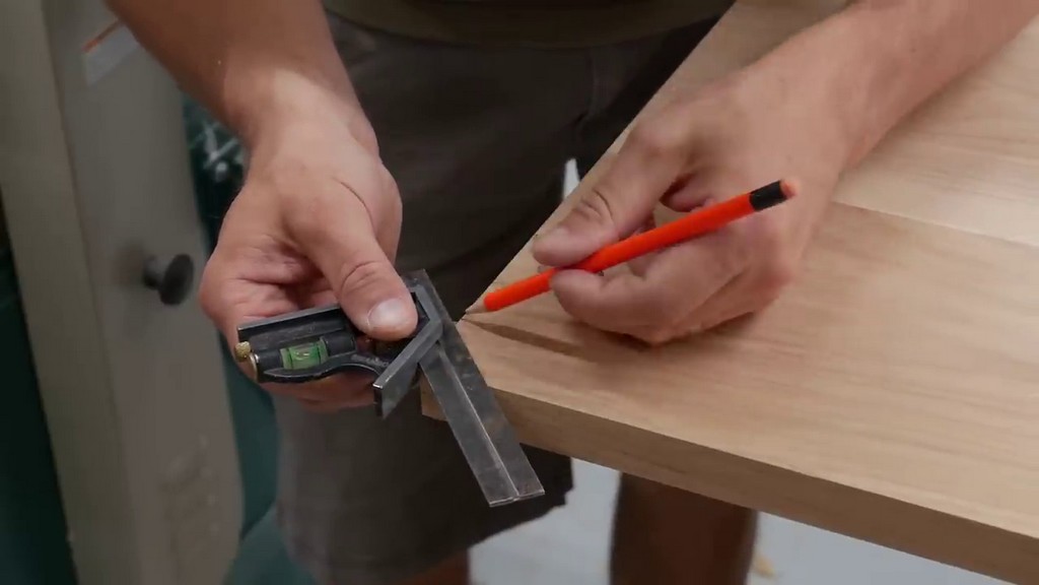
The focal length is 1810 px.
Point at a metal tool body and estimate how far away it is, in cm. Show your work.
Pixel: (397, 376)
Edges: (254, 322), (543, 489)
Size in pixels = √((543 − 254)² + (489 − 322)²) = 334 px
Physical size ≈ 14.9 cm
Distance = focal length × physical size / size in pixels = 1810 × 14.9 / 334 = 80.7 cm
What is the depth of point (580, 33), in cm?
112.1
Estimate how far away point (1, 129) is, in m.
1.212
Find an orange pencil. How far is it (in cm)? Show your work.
Pixel: (644, 244)
Edges: (467, 312), (787, 187)
Size in pixels = √((787 − 467)² + (312 − 187)²) = 344 px
Physical size ≈ 15.6 cm
Distance = focal length × physical size / size in pixels = 1810 × 15.6 / 344 = 82.1 cm
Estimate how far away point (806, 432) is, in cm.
78.1
